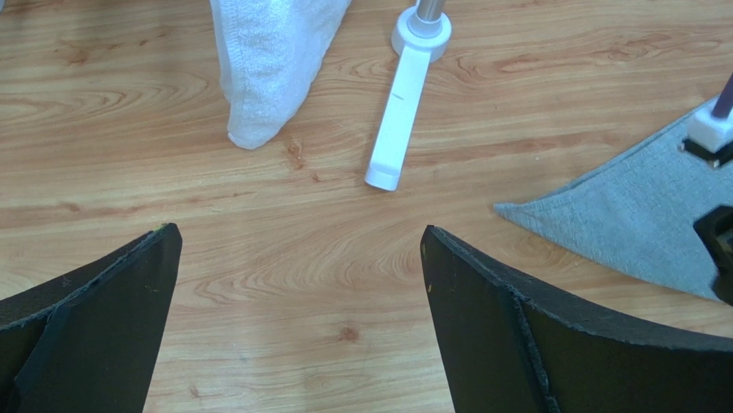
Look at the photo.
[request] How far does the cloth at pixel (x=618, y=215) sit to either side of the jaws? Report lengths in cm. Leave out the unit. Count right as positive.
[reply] 29.4
